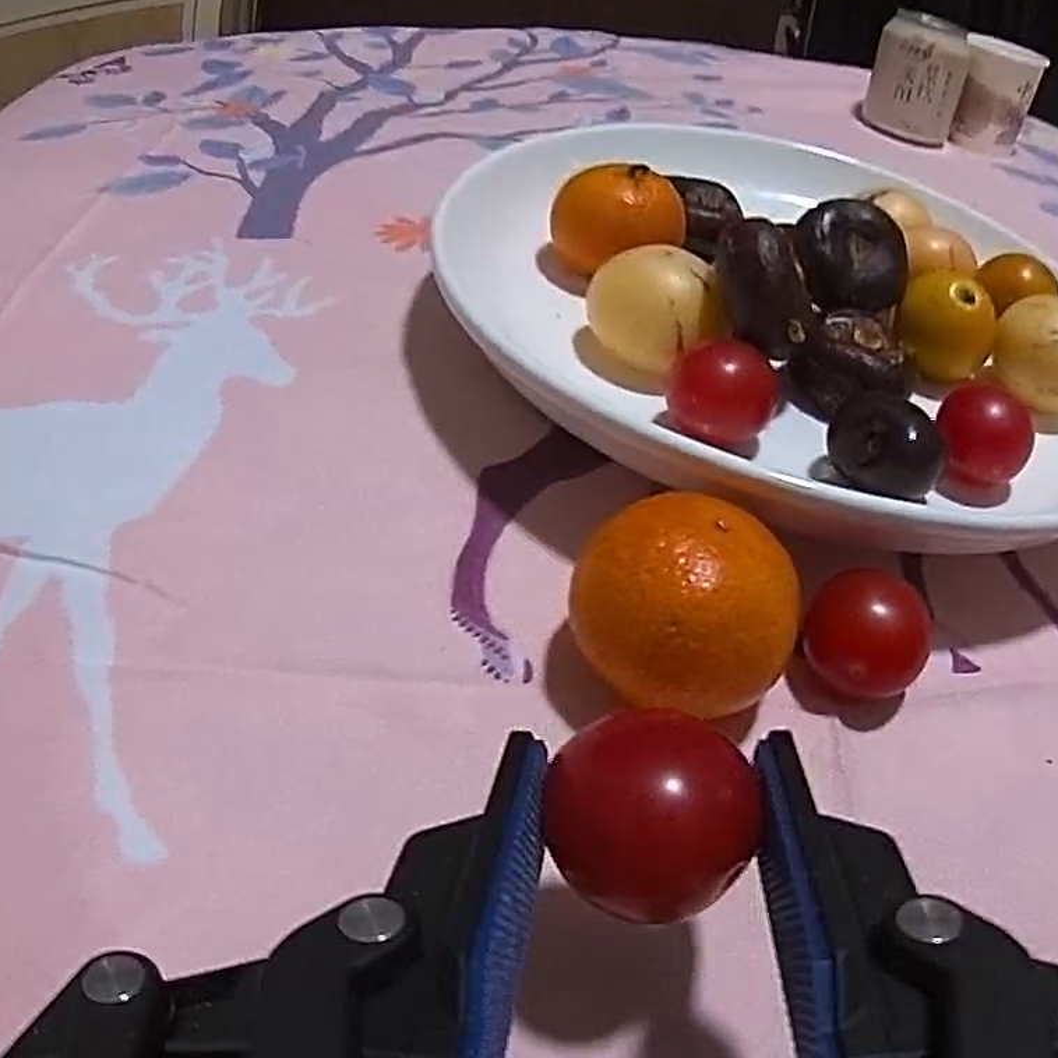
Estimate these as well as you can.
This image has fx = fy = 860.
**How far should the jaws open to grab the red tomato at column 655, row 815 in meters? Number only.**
0.029

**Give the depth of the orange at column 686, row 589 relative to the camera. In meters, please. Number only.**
0.160

